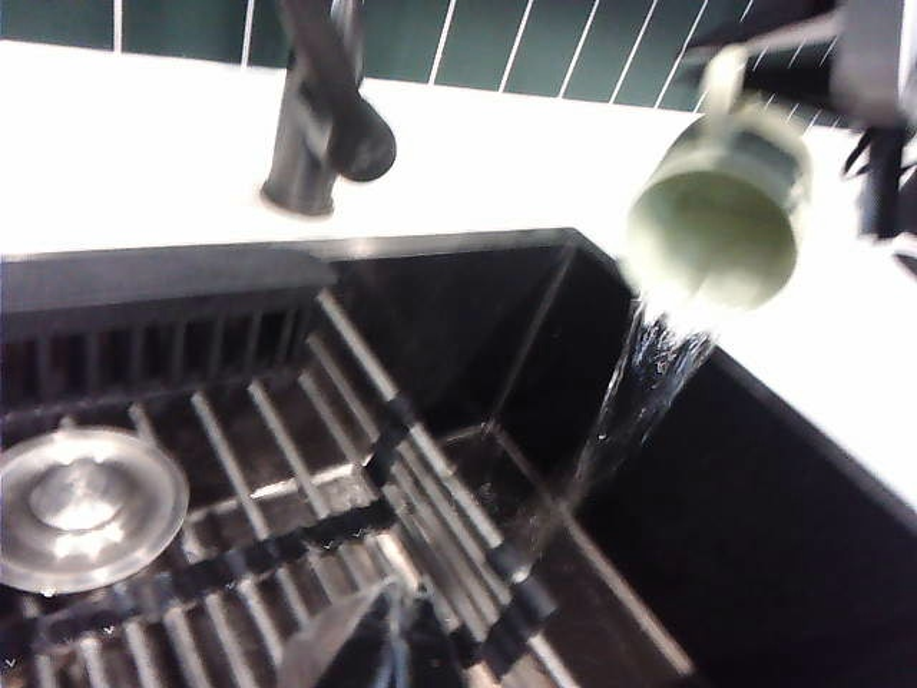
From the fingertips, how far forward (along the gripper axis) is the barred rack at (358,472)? 21.6 centimetres
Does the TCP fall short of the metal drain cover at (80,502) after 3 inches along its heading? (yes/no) Yes
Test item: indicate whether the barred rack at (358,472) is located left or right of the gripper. Left
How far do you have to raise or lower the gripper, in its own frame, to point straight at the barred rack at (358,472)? Down: 15.7 centimetres
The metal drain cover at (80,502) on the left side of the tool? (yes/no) Yes
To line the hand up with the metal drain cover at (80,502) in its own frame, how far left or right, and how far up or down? Left: 15.9 centimetres, down: 11.5 centimetres
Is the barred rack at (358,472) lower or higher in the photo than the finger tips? Higher
